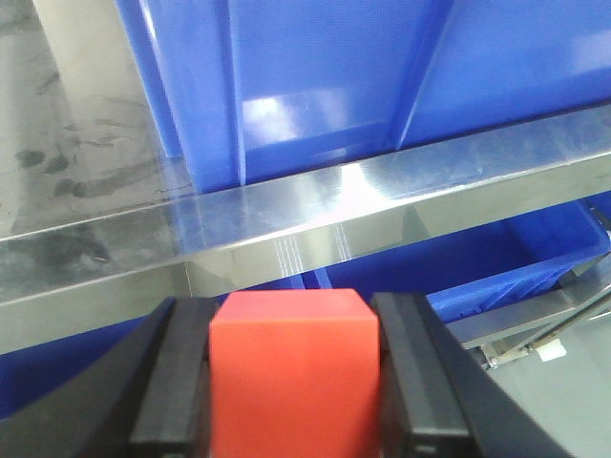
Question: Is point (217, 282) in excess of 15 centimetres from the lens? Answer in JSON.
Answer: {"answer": true}

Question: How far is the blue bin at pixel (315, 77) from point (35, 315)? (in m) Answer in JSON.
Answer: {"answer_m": 0.181}

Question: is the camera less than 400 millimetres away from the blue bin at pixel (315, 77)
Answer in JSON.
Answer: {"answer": true}

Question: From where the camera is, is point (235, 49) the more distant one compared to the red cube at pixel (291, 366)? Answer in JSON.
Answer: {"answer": true}

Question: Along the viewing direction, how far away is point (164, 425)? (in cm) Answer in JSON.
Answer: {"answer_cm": 7.6}

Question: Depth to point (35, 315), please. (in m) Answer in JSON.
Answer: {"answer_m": 0.237}

